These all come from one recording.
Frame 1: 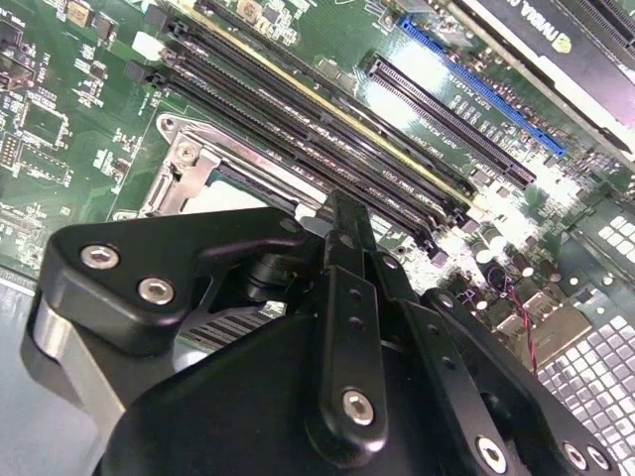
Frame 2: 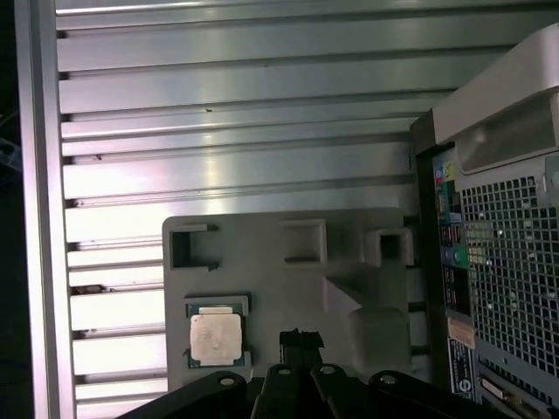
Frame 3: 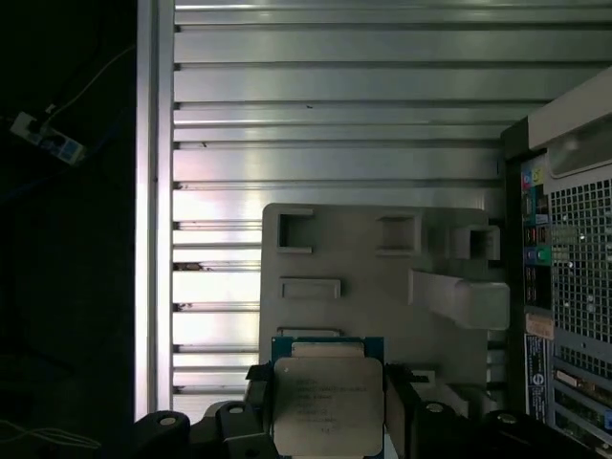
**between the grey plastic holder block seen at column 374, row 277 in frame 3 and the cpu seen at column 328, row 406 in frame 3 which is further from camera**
the grey plastic holder block

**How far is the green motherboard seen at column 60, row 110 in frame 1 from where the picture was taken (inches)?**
6.6 in

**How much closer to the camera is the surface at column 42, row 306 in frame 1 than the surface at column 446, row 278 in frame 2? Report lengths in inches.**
8.9 in

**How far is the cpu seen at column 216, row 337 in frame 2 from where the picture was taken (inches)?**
11.4 in

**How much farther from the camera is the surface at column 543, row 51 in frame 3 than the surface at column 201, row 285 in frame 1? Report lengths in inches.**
11.0 in

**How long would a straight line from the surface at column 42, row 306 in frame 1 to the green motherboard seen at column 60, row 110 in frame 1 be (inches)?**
5.3 in

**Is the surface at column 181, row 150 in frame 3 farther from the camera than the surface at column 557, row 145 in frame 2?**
yep

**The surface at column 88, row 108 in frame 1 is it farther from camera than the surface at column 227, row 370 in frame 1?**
yep

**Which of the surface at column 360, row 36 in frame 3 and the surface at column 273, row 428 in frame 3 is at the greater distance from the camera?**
the surface at column 360, row 36 in frame 3

